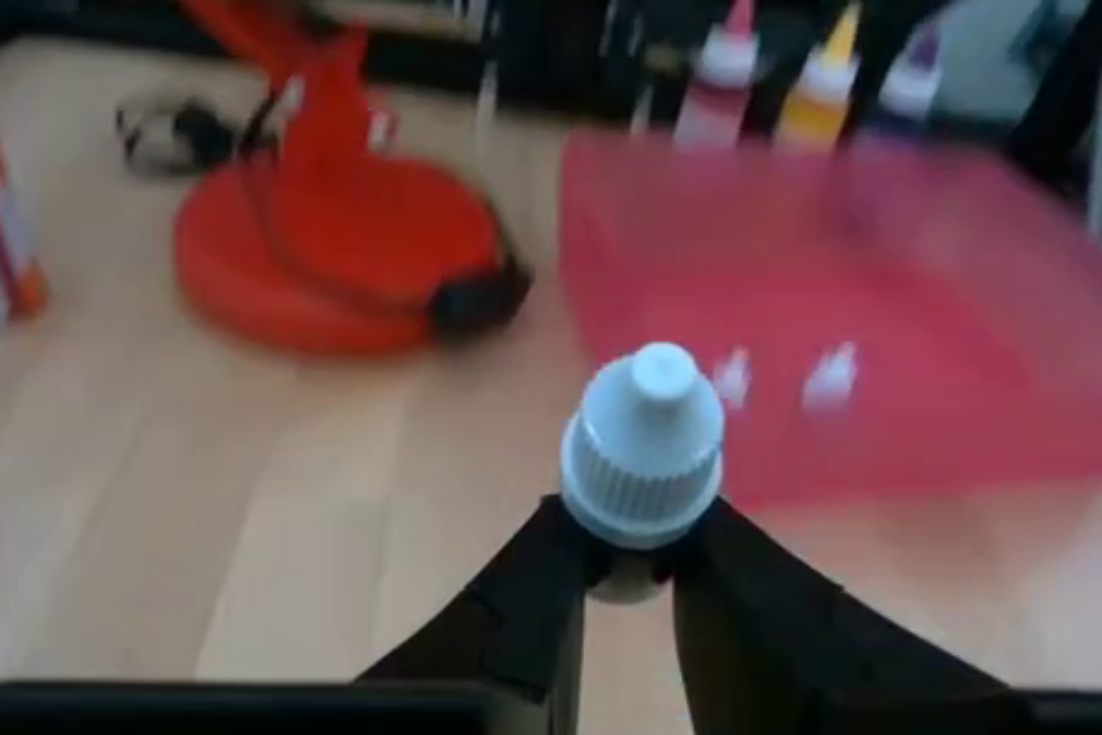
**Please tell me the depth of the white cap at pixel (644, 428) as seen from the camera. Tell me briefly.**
The estimated depth of the white cap at pixel (644, 428) from the camera is 77 millimeters.

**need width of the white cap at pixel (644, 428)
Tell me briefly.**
To grasp the white cap at pixel (644, 428), the gripper must open about 17 millimeters.

